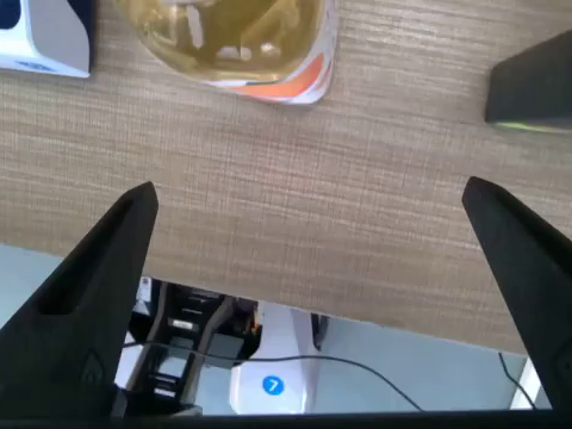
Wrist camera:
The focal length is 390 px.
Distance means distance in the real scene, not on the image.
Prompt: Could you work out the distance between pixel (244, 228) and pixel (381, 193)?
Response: Roughly 92 millimetres.

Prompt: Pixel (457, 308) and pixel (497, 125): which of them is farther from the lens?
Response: Pixel (457, 308) is the more distant one.

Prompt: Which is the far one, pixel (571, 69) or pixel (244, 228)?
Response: I think pixel (244, 228).

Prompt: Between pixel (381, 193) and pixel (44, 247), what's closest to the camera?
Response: Pretty sure it's pixel (381, 193).

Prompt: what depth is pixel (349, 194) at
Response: Maybe 247 millimetres.

